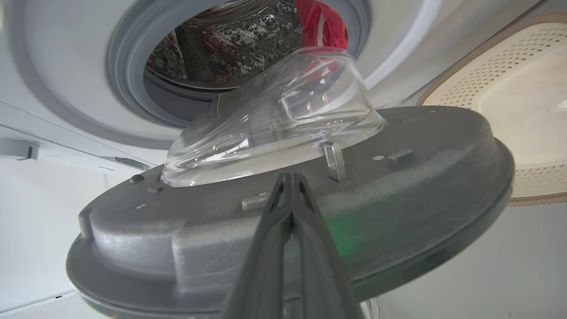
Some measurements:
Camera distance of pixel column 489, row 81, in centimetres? I'd estimate 33.9cm.
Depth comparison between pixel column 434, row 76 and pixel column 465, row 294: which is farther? It would be pixel column 465, row 294.
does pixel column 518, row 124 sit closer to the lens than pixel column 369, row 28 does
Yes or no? No.
